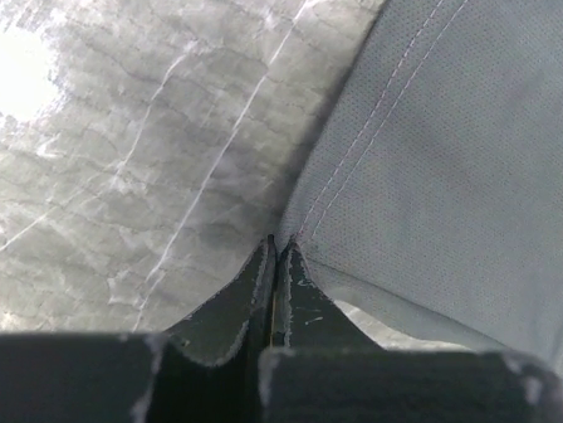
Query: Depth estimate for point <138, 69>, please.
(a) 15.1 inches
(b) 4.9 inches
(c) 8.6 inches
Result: b
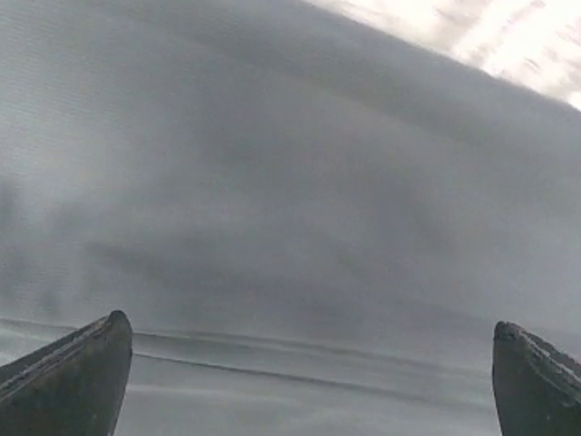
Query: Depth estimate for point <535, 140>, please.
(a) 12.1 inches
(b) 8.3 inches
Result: b
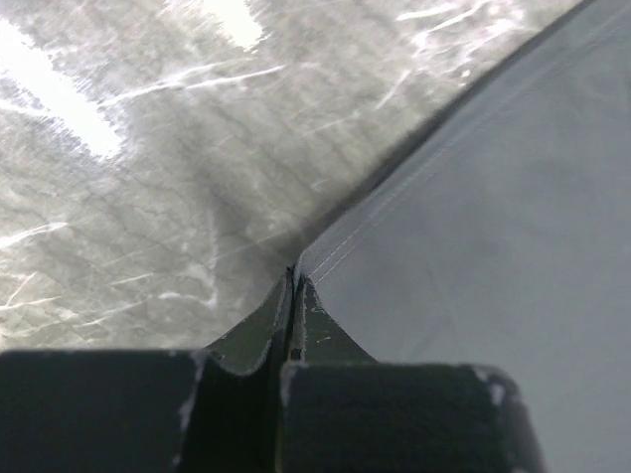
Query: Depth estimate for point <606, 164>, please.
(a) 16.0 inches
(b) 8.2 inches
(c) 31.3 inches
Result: b
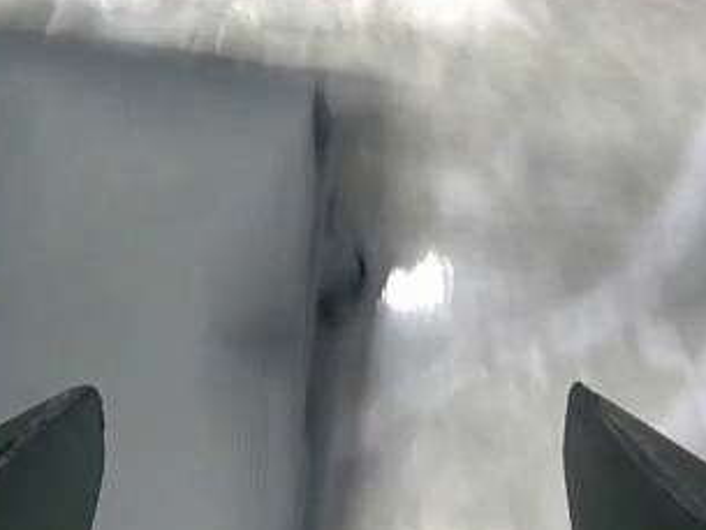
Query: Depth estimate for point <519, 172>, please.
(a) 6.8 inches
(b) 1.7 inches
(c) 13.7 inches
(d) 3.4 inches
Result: a
